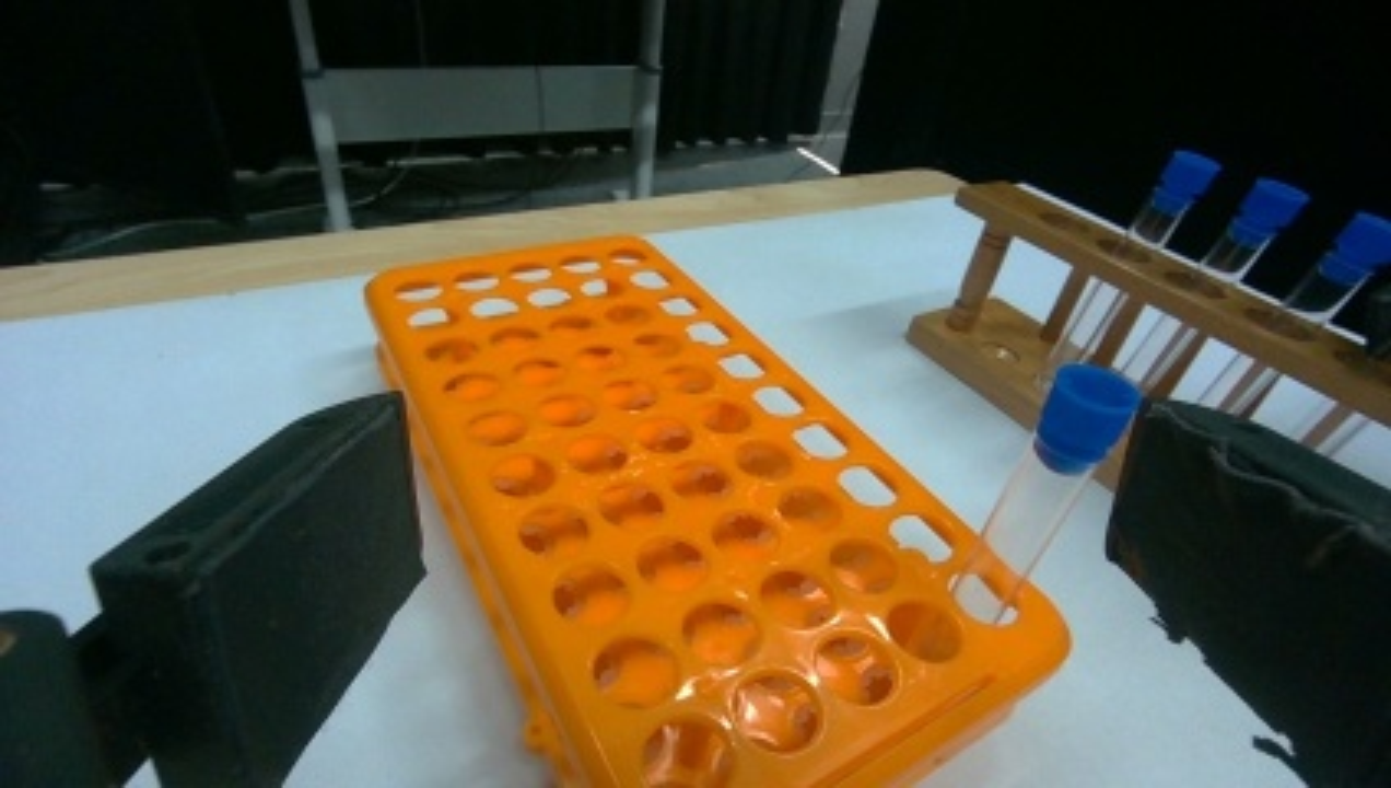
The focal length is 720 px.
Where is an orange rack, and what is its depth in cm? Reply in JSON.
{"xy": [657, 494], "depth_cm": 20.1}
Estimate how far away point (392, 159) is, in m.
2.02
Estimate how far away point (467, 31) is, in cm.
185.1
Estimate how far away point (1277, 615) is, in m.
0.07
